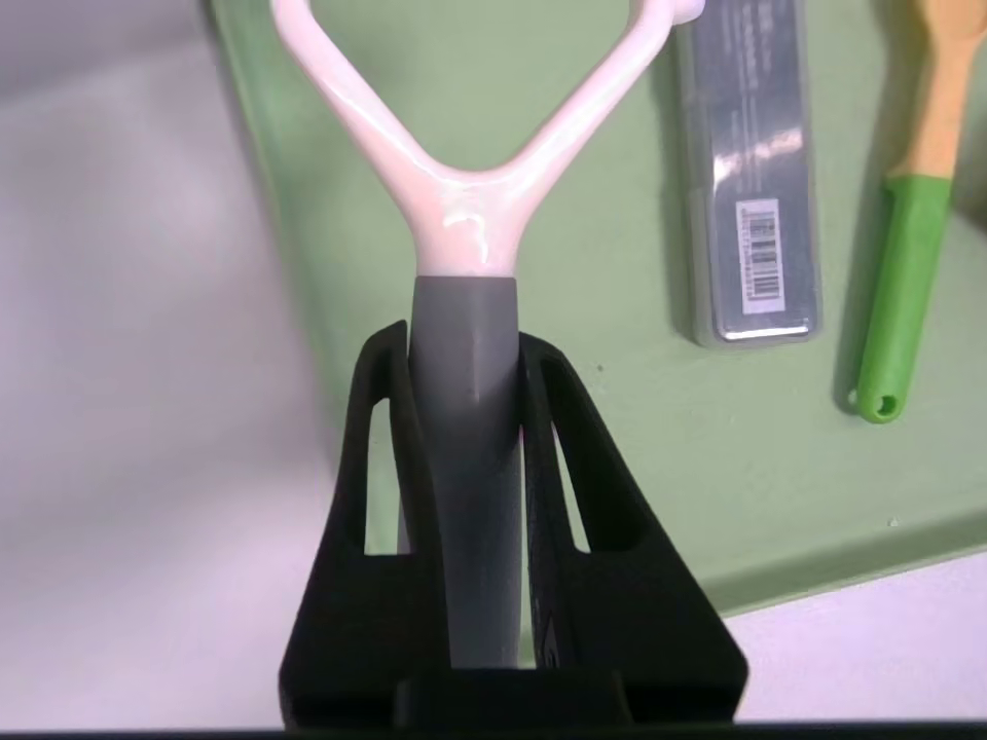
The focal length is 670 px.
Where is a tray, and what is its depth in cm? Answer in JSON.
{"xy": [808, 500], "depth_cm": 21.7}
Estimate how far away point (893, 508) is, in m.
0.217
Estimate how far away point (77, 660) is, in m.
0.228
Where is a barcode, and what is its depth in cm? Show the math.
Location: (758, 212)
Opposite edges: (757, 201), (764, 312)
Span in pixels = √((764 − 757)² + (312 − 201)²) = 111 px
Real span ≈ 3.4 cm
Distance from the camera = focal length × real span / span in pixels = 670 × 3.4 / 111 = 20.5 cm
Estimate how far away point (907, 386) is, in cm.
20.5
